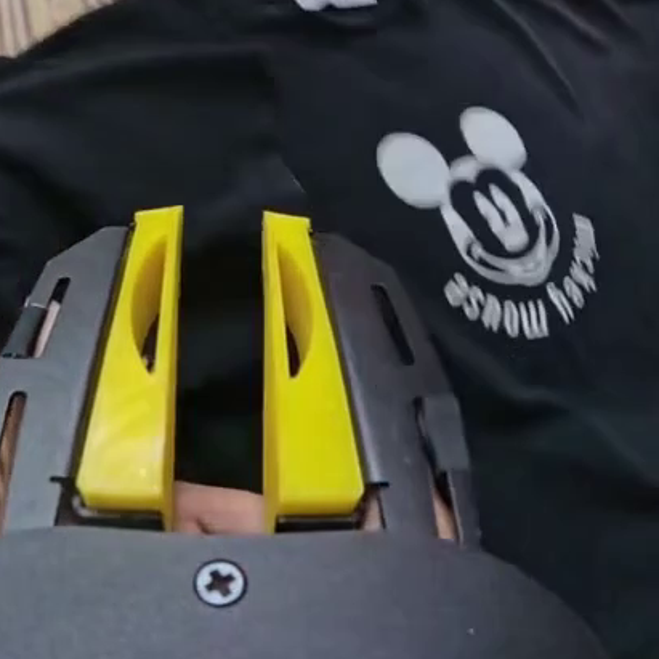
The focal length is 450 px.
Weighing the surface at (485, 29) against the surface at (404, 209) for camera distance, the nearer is the surface at (404, 209).
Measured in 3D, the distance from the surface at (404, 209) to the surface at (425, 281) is 0.05 m.
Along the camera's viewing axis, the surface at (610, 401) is 0.29 m out.
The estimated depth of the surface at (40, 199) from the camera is 0.20 m.
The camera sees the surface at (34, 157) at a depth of 0.20 m.
